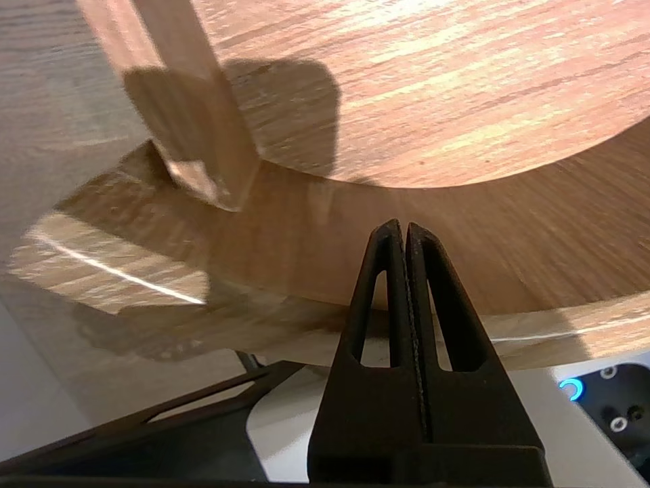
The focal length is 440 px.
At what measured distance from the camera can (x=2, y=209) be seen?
75.6 cm

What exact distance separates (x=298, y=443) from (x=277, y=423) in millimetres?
19

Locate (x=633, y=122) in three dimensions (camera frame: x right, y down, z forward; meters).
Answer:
(0.140, -0.055, 0.187)

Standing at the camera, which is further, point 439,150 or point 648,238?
point 439,150

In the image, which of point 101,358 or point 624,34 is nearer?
point 624,34

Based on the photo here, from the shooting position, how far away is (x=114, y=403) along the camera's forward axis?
3.042ft

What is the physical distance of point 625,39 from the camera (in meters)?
0.17

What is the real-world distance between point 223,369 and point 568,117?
2.710 feet

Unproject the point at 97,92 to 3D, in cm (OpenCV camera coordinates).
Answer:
(-33.0, -22.1, 68.5)

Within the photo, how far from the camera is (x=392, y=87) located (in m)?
0.18

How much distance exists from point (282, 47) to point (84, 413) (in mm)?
987

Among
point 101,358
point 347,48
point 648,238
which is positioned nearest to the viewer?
point 648,238

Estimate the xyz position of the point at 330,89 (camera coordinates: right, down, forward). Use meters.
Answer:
(0.003, -0.060, 0.174)

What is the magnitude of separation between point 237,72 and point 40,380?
0.91 m

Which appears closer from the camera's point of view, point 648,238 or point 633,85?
point 648,238

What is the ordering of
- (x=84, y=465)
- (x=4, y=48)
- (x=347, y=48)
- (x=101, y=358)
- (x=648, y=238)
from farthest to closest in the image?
(x=101, y=358), (x=4, y=48), (x=84, y=465), (x=347, y=48), (x=648, y=238)

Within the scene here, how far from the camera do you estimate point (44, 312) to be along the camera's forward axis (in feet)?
2.74

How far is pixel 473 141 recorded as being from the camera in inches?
7.52

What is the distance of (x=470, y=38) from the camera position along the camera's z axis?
0.570 feet

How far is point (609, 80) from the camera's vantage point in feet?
0.59

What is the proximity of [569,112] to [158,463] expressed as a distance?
0.914ft

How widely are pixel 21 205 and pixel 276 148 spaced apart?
2.411 ft

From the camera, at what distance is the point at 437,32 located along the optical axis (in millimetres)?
173
